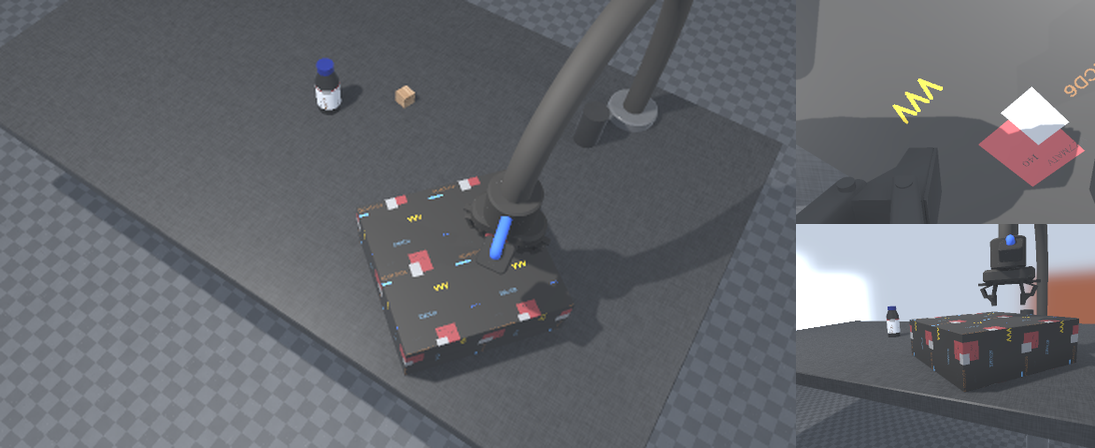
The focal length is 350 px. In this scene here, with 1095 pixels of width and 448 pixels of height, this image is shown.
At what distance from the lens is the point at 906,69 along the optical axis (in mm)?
124

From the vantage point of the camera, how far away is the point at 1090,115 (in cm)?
12.6

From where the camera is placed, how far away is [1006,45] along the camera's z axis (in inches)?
4.55

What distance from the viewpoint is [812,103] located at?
135mm

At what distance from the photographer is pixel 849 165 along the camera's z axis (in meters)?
0.150

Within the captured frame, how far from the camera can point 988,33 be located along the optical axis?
0.375 ft

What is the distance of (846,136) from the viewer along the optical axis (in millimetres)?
142
